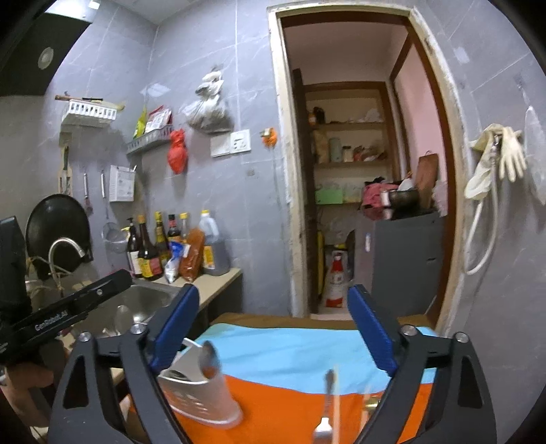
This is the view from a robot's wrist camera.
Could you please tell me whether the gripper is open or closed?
The gripper is open, with its two black fingers spread apart.

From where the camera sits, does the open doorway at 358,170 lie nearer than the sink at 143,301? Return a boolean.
false

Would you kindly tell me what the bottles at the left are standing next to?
The bottles are standing next to the sink.

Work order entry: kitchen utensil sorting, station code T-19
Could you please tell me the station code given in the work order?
The station code is T-19.

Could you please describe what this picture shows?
A kitchen with grey walls is seen from behind an open black gripper, with a white utensil holder and some utensils on a blue and orange table, bottles near a sink, and a doorway leading to a room with shelves.

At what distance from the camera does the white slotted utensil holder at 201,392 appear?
17.0 centimeters

